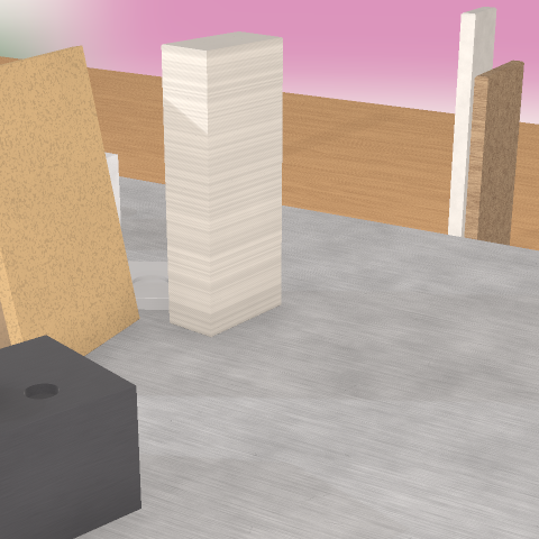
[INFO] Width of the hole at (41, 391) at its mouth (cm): 1.8
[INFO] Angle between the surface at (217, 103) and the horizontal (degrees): 90
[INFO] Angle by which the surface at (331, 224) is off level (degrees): 0
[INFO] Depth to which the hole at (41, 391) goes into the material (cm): 0.6
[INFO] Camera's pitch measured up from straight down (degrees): 70
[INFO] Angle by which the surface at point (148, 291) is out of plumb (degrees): 84
